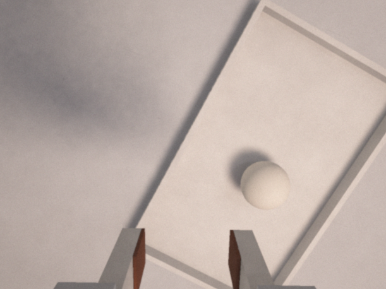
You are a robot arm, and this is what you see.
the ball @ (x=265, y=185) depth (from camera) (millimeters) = 238
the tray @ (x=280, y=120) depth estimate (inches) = 10.6
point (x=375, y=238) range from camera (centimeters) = 29.4
